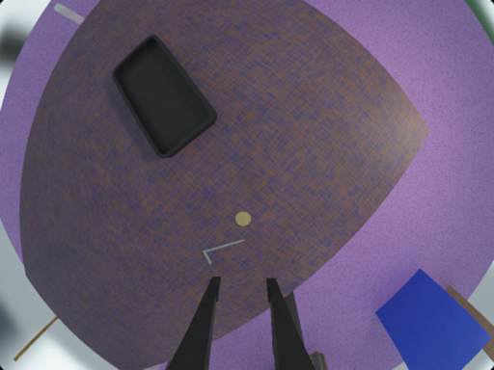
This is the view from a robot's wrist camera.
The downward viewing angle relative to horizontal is 79°.
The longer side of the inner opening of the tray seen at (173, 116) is 21 cm.
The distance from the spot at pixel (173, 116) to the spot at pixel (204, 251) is 25 cm.
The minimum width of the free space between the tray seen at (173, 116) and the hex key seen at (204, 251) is 18 cm.
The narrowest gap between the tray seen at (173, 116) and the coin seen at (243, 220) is 14 cm.
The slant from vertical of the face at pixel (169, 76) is 90°.
